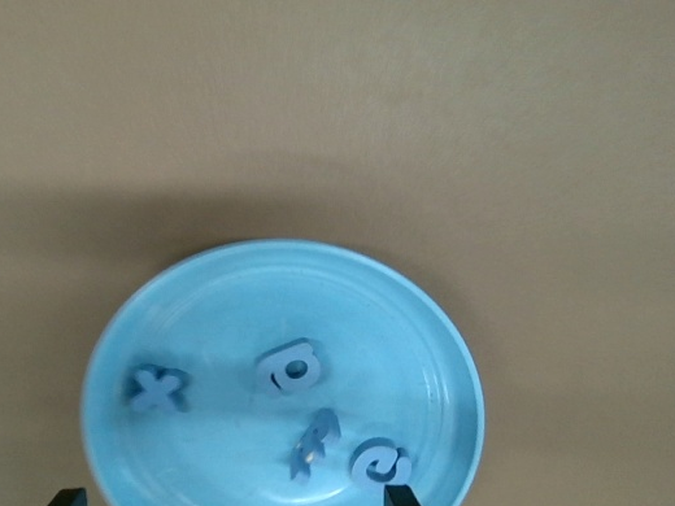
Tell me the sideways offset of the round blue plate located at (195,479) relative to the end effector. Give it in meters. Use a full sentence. The sideways correction needed to align the end effector with the round blue plate located at (195,479) is 0.030 meters left.
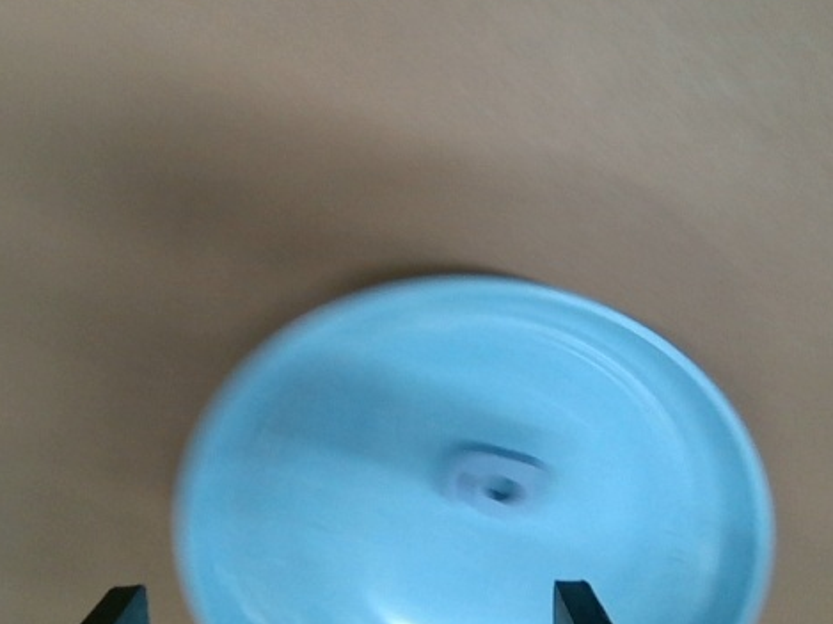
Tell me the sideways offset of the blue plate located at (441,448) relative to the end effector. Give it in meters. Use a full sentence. The sideways correction needed to align the end effector with the blue plate located at (441,448) is 0.027 meters right.
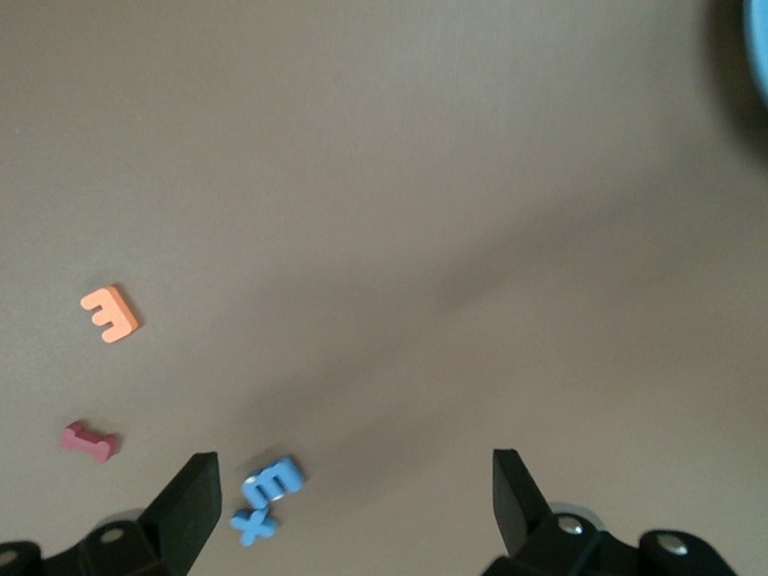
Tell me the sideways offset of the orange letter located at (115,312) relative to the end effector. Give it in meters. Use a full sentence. The sideways correction needed to align the end effector with the orange letter located at (115,312) is 0.151 meters left.
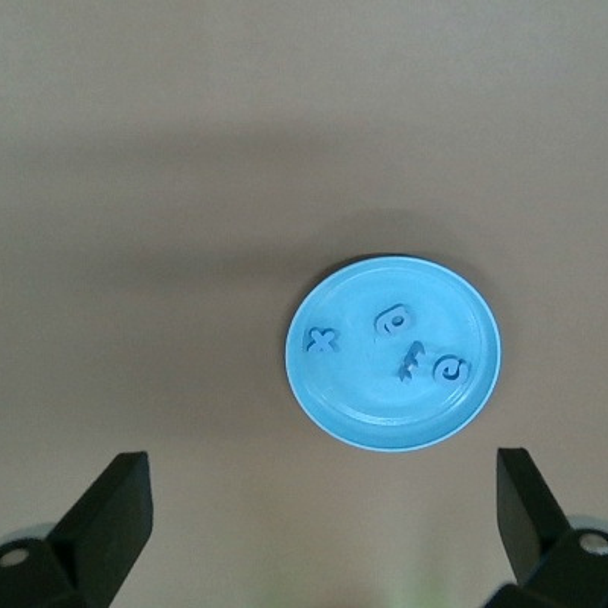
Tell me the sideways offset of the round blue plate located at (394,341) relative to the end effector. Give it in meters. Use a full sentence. The sideways correction needed to align the end effector with the round blue plate located at (394,341) is 0.045 meters right.
